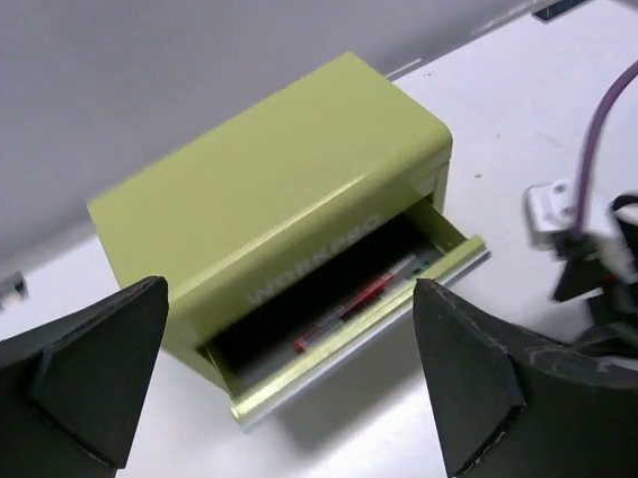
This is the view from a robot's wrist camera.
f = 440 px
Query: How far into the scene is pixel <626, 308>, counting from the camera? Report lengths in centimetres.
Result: 30.1 centimetres
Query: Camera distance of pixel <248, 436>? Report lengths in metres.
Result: 0.448 metres
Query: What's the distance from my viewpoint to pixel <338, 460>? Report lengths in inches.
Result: 16.8 inches
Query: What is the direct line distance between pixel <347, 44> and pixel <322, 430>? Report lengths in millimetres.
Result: 506 millimetres
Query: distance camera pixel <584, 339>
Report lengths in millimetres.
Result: 358 millimetres
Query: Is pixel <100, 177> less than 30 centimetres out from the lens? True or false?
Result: false
